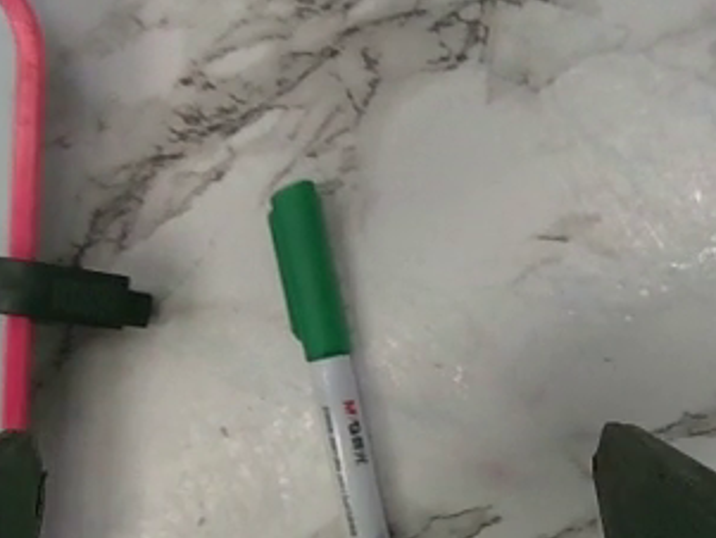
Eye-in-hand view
### Length of the straight line joining the green-capped marker at pixel (350, 515) and the surface at (610, 363)? Answer in centimeters.
7.0

### Estimate depth: the green-capped marker at pixel (350, 515). Answer in centimeters.
22.1

### Is the camera more than 17 centimetres away from the surface at (101, 182)? Reply YES or NO.
YES

### Compute the depth of the surface at (308, 253) in camera coordinates. Answer in centimeters.
22.1

### How much distance separates the camera from the surface at (272, 279)? Answer in centimeters.
23.3

### Distance from camera to the surface at (505, 339): does it exceed 9.7 centimetres? Reply YES or NO.
YES

